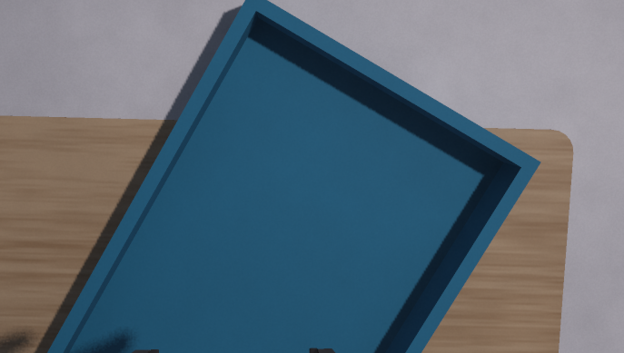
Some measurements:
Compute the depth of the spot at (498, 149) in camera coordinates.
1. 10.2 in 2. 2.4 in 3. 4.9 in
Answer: 1.
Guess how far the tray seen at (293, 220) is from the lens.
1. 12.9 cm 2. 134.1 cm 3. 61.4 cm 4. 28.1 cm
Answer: 4.
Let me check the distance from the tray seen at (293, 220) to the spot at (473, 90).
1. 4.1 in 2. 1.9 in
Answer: 1.
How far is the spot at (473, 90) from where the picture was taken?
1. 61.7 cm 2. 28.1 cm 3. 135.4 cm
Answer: 2.
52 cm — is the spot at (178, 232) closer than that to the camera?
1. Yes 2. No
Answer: 1.
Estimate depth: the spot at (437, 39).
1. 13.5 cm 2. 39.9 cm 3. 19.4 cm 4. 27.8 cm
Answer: 4.
